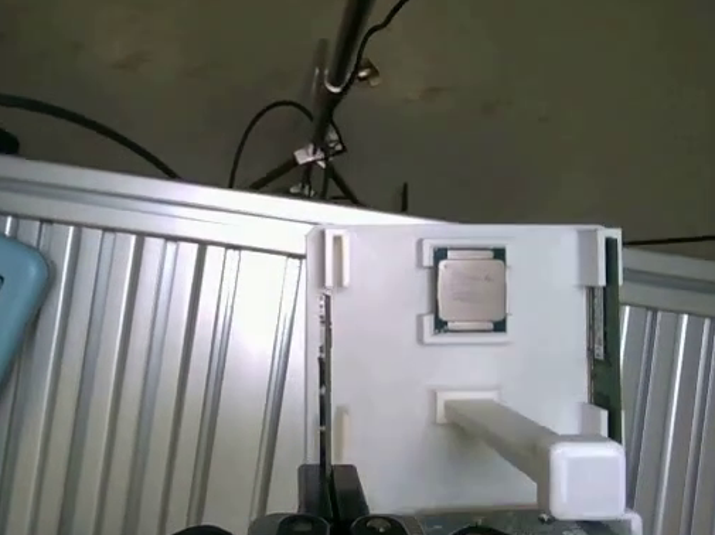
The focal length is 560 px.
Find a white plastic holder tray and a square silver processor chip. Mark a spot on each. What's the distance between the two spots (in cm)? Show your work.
White plastic holder tray: at (450, 419), depth ≈ 34.3 cm
Square silver processor chip: at (469, 273), depth ≈ 34.0 cm
Difference across the image ≈ 9.1 cm
Depth difference = 34.3 − 34.0 = 0.3 cm
Distance = √(difference across the image² + depth difference²) = √(9.1² + 0.3²) = 9.1 cm
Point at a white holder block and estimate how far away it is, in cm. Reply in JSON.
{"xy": [576, 472], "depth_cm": 20.8}
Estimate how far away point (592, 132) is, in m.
1.28
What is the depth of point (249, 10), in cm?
125.9
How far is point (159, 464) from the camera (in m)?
0.35
